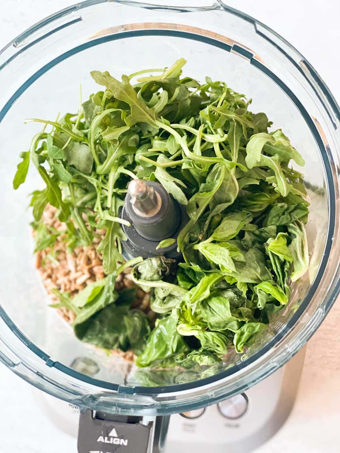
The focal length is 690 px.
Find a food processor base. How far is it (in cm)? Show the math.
Location: (215, 419)
Edge pixels: (61, 428), (292, 405)
Size in pixels = sqrt((292 - 61)^2 + (428 - 405)^2) = 232 px
Physical size ≈ 18.5 cm
Depth = focal length * physical size / size in pixels = 690 * 18.5 / 232 = 55.0 cm
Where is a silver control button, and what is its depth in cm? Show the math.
Location: (234, 406)
Edge pixels: (220, 412), (247, 401)
Size in pixels = sqrt((247 - 220)^2 + (412 - 401)^2) = 29 px
Physical size ≈ 2.3 cm
Depth = focal length * physical size / size in pixels = 690 * 2.3 / 29 = 54.7 cm
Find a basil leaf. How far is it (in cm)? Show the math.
Location: (299, 249)
Edge pixels: (297, 220), (300, 277)
Size in pixels = sqrt((300 - 297)^2 + (277 - 220)^2) = 57 px
Physical size ≈ 3.9 cm
Depth = focal length * physical size / size in pixels = 690 * 3.9 / 57 = 47.2 cm
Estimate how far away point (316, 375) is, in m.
0.56
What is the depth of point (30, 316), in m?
0.59
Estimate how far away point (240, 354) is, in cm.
48.3
